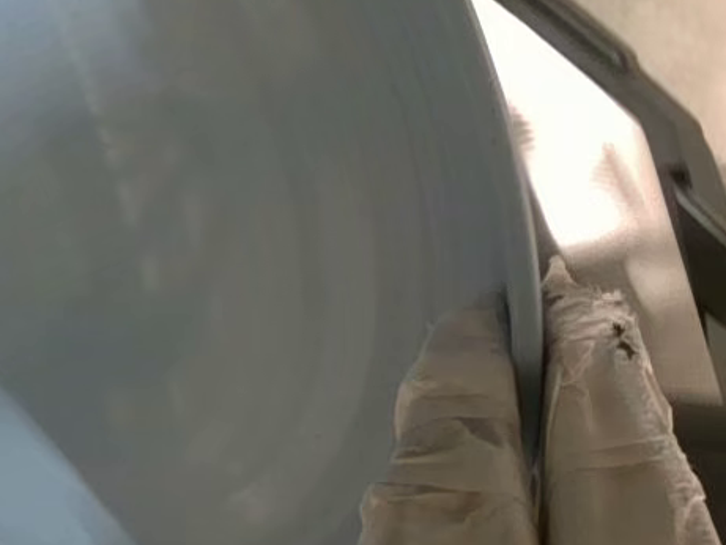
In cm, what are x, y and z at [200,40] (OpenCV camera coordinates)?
(-2.5, -3.6, 16.3)

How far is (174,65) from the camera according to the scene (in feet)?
0.553

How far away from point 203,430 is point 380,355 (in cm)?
4.9

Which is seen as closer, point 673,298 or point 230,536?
point 230,536

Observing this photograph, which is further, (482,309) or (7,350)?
(7,350)

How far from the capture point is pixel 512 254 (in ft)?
0.418

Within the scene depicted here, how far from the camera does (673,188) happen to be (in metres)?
0.467

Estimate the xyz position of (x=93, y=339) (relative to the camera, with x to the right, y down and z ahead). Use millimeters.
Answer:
(-52, 14, 201)

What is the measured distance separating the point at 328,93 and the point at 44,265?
0.252 feet

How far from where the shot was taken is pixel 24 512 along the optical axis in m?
0.210

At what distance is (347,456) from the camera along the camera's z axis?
17.5 cm

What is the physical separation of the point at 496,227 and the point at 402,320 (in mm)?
31

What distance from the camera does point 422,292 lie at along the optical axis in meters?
0.153

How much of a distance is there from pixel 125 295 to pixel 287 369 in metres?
0.036

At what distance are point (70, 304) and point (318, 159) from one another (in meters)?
0.068

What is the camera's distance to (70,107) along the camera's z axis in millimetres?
182

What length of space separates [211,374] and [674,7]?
0.538 meters

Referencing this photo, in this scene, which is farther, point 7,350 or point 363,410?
point 7,350

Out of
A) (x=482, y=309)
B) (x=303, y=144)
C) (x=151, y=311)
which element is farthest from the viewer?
(x=151, y=311)

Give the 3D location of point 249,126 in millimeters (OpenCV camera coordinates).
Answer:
(-18, -23, 166)

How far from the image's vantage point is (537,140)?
471 mm

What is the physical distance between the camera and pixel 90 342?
0.201 metres

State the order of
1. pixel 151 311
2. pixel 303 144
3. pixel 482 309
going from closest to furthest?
pixel 482 309
pixel 303 144
pixel 151 311
